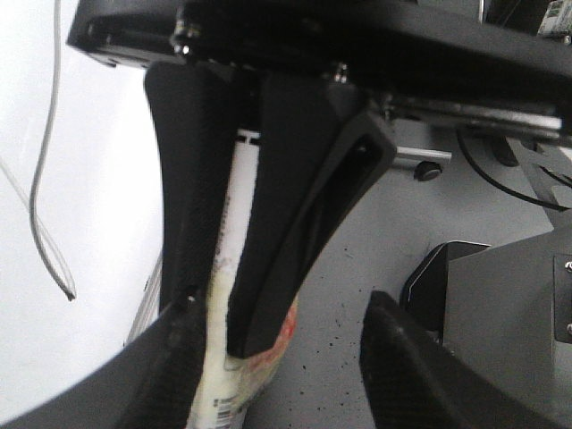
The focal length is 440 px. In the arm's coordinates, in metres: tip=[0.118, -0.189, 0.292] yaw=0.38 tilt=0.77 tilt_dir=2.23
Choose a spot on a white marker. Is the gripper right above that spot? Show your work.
White marker: at (224, 393)
Where the gripper would land: (285, 322)
Gap right in the picture ~ -0.016 m
Gap up in the picture ~ -0.017 m
Picture right, in the arm's axes = (cos(yaw), sin(yaw)) = (cos(0.38), sin(0.38)) = (0.929, 0.371)
Picture up, in the arm's axes = (-sin(yaw), cos(yaw)) = (-0.371, 0.929)
Move = gap right * picture right + gap up * picture up = -0.016 * (0.929, 0.371) + (-0.017) * (-0.371, 0.929) = (-0.009, -0.022) m
Target = tip + move = (0.118, -0.189) + (-0.009, -0.022) = (0.109, -0.211) m
Length of the move = sqrt((-0.009)**2 + (-0.022)**2) = 0.024 m
Lined up (within 0.02 m)? 0.024 >= 0.02, so no
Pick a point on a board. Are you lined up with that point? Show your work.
Board: at (85, 134)
Where the gripper would land: (285, 322)
Gap right in the picture ~ -0.170 m
Gap up in the picture ~ 0.136 m
Picture right, in the arm's axes = (cos(yaw), sin(yaw)) = (cos(0.38), sin(0.38)) = (0.929, 0.371)
Picture up, in the arm's axes = (-sin(yaw), cos(yaw)) = (-0.371, 0.929)
Move = gap right * picture right + gap up * picture up = -0.170 * (0.929, 0.371) + 0.136 * (-0.371, 0.929) = (-0.208, 0.063) m
Target = tip + move = (0.118, -0.189) + (-0.208, 0.063) = (-0.090, -0.126) m
Length of the move = sqrt((-0.208)**2 + 0.063**2) = 0.217 m
Lined up (within 0.02 m)? 0.217 >= 0.02, so no
